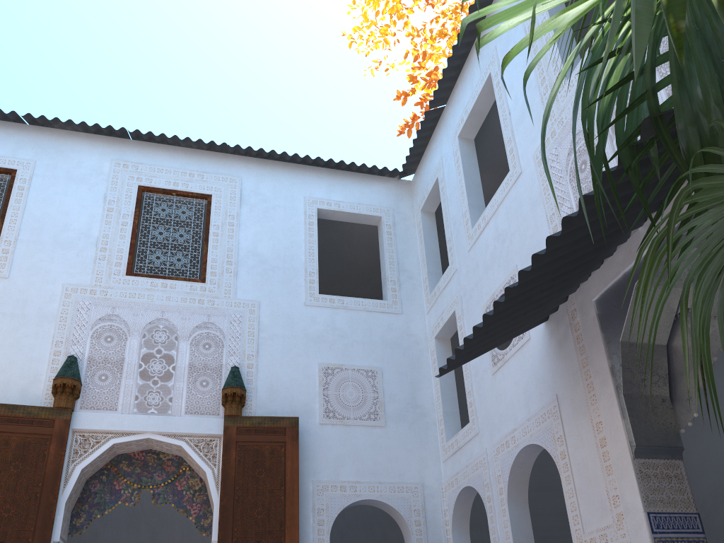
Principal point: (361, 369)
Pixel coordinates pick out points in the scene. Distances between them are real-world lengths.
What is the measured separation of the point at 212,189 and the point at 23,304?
6.38 ft

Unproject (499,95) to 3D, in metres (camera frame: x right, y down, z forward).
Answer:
(1.00, -1.99, 4.49)

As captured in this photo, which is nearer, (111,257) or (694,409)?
(694,409)

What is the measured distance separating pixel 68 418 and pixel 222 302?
1535mm

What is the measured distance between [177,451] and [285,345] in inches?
48.5

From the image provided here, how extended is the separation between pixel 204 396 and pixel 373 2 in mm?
7616

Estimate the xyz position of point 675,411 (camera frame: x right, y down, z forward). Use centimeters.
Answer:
(152, 20, 300)

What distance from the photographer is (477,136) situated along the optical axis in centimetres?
594

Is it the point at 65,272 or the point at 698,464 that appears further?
the point at 698,464

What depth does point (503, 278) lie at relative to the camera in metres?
4.26

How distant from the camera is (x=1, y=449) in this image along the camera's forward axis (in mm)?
4242

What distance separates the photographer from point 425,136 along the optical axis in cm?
600

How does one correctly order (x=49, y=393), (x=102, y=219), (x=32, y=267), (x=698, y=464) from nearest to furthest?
1. (x=49, y=393)
2. (x=32, y=267)
3. (x=102, y=219)
4. (x=698, y=464)

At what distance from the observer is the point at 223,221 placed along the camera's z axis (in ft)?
18.5

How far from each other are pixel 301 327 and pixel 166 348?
44.6 inches

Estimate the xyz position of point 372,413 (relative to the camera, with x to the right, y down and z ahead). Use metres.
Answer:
(0.09, 0.37, 5.17)

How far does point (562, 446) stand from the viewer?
3412 mm

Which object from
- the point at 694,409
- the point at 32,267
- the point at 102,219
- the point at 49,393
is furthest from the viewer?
the point at 102,219

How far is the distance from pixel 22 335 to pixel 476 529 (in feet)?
17.2

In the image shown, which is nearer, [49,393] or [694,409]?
[694,409]

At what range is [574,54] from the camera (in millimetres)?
1704

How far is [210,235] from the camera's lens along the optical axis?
5532 millimetres

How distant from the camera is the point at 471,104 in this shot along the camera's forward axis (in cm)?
500
